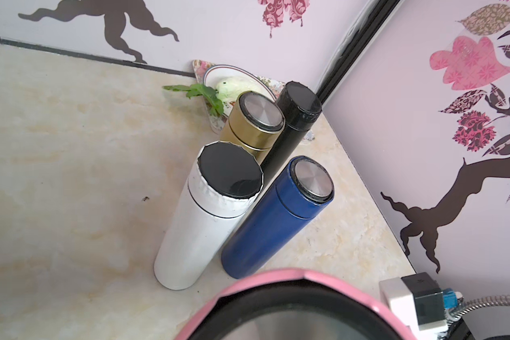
To grasp the dark lid seen at (229, 168), what opening width is needed? In inches, please. Number only.
2.4
Guess how far the plate seen at (218, 72) is from the lens. In inches, please. Number only.
25.7
